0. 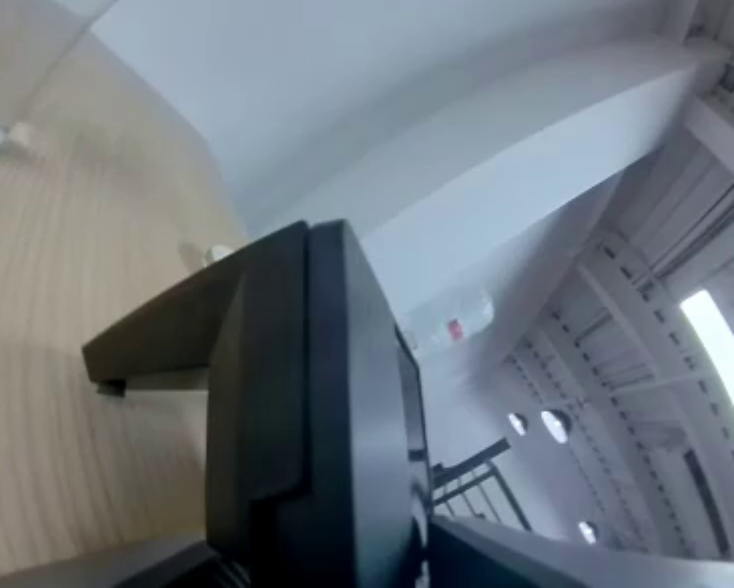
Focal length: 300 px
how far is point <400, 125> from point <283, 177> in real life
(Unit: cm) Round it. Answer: 35 cm
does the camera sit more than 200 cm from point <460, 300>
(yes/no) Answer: No
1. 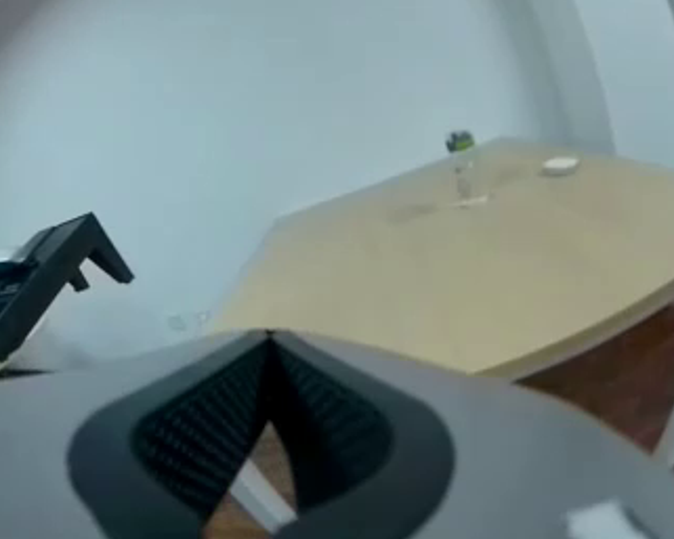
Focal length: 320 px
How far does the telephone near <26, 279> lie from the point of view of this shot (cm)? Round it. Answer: 24 cm
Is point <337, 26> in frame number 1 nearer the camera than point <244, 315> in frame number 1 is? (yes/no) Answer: No
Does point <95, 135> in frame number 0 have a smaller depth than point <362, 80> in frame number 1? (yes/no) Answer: Yes
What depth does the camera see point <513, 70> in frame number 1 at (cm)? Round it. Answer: 99 cm
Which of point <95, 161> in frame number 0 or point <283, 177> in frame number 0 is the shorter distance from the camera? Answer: Point <95, 161> in frame number 0
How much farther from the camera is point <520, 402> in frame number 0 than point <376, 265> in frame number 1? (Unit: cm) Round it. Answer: 421 cm
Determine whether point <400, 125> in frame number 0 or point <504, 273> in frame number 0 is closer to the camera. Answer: Point <400, 125> in frame number 0
